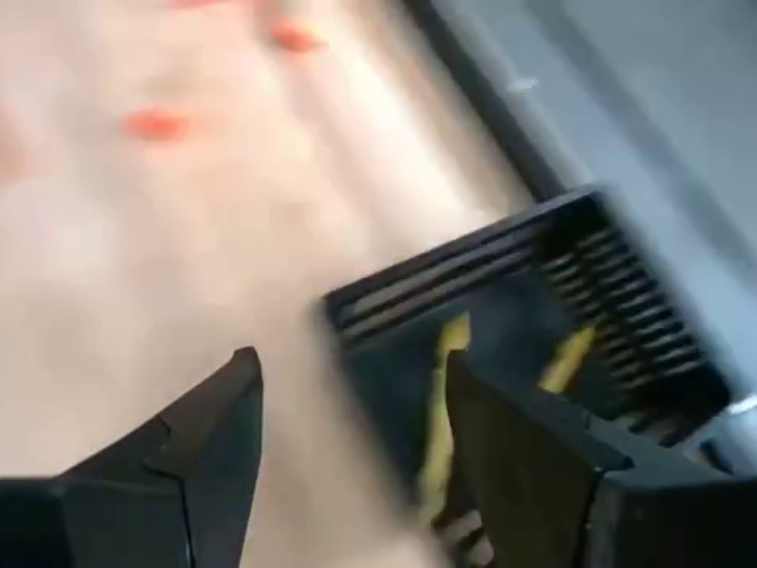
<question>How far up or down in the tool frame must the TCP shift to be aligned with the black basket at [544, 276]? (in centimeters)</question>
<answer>4 down</answer>
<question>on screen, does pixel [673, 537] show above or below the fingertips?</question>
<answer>below</answer>
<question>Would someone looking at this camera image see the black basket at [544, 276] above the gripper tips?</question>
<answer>yes</answer>
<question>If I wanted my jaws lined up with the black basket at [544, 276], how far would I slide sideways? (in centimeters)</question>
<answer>11 right</answer>
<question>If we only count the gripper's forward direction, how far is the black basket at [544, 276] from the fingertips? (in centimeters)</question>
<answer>16</answer>
